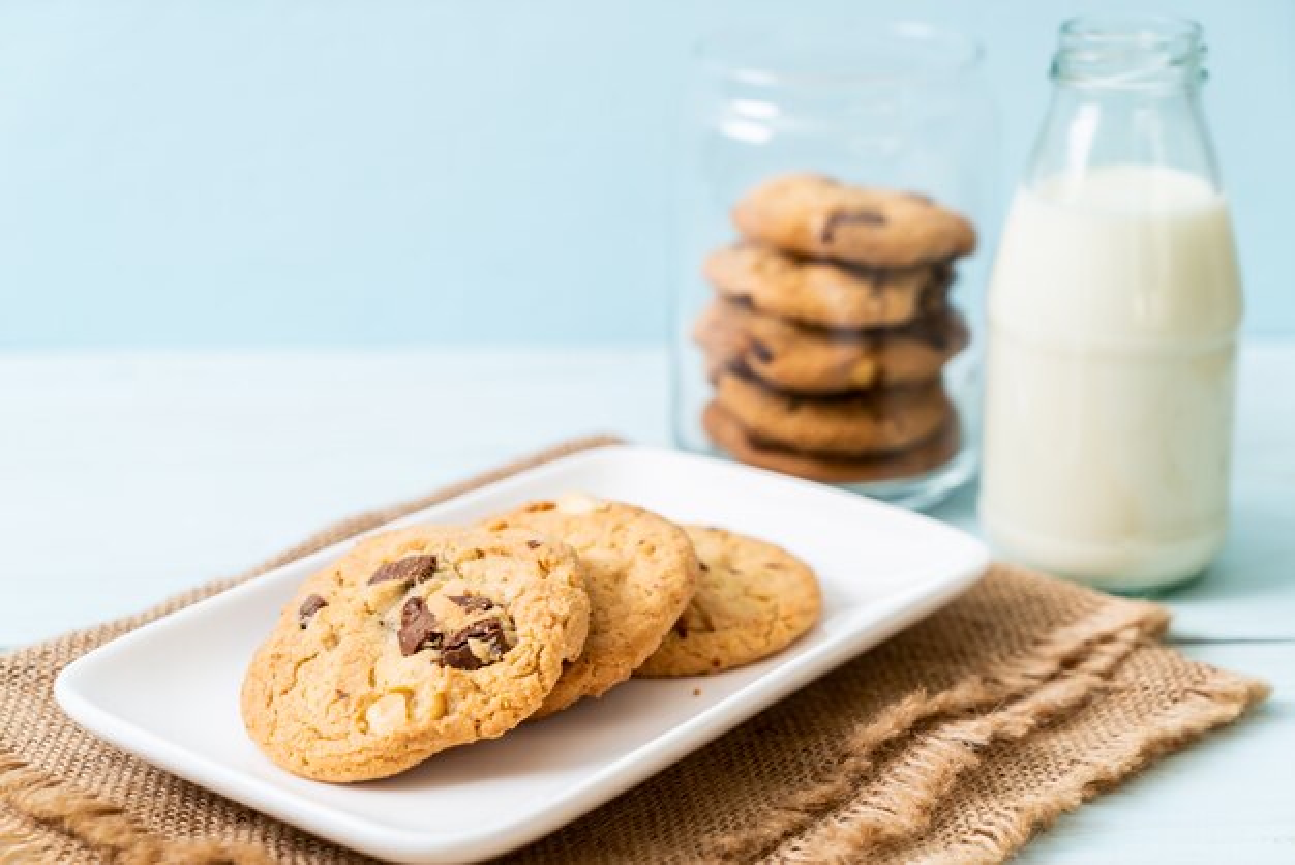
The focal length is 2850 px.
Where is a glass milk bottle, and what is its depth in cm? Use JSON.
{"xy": [1113, 323], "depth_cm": 66.5}
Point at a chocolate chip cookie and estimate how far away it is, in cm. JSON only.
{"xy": [412, 650], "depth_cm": 56.4}
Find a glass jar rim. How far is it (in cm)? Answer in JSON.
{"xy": [838, 54], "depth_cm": 78.7}
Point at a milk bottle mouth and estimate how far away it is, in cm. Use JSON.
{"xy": [1130, 52], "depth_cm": 65.7}
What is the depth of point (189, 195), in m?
0.917
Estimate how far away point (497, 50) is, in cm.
89.2
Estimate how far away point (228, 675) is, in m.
0.600
